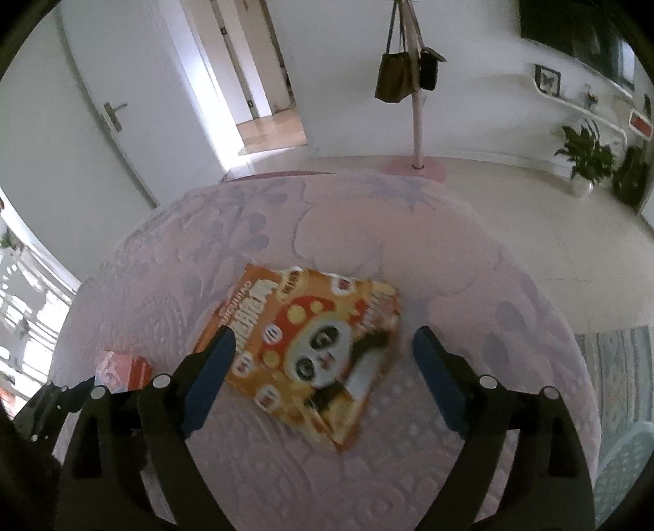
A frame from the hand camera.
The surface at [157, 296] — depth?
The depth is 182 mm.
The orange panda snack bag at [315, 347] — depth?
The depth is 124 mm.
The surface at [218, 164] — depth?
The depth is 1737 mm.
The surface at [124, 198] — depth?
The depth is 1025 mm.
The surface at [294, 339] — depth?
The depth is 129 mm.
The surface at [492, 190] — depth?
The depth is 1137 mm.
